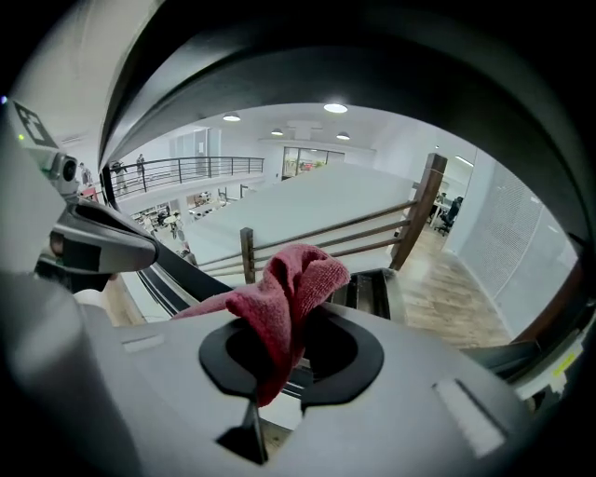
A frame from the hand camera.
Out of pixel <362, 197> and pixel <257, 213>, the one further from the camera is pixel <257, 213>.
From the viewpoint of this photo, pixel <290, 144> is six hundred thirty-seven centimetres away.
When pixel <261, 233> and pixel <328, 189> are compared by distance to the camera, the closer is pixel <328, 189>.
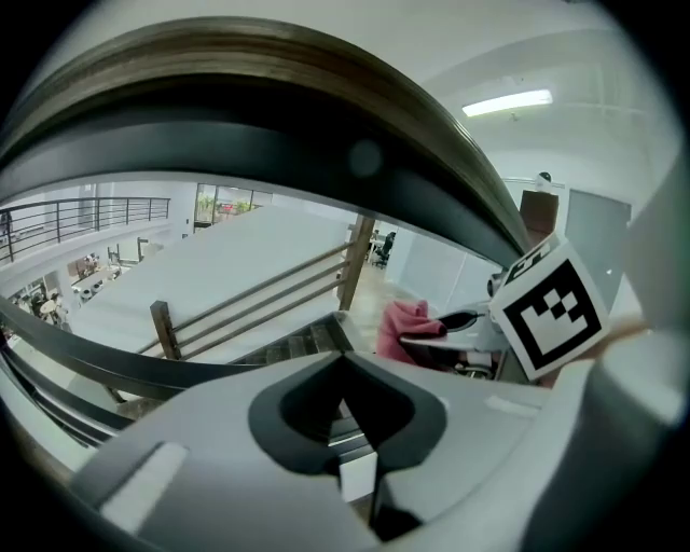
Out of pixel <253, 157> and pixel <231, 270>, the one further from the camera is pixel <231, 270>.
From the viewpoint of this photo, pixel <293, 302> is one hundred fifty-six centimetres away.
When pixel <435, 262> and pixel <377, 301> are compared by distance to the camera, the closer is pixel <377, 301>.
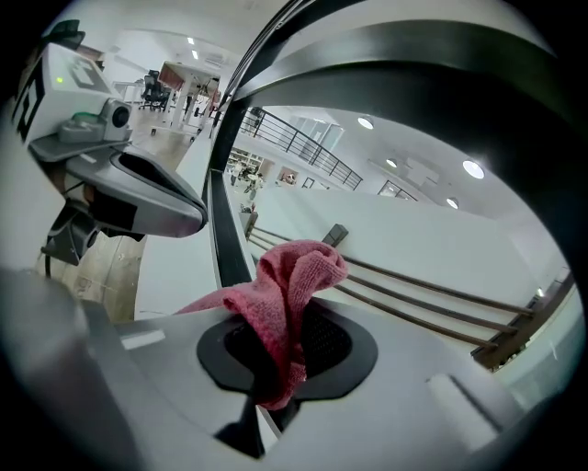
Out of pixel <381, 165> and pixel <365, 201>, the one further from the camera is pixel <381, 165>.
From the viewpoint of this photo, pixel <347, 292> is one hundred thirty-three centimetres away.
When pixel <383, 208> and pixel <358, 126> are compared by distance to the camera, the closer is pixel <383, 208>.
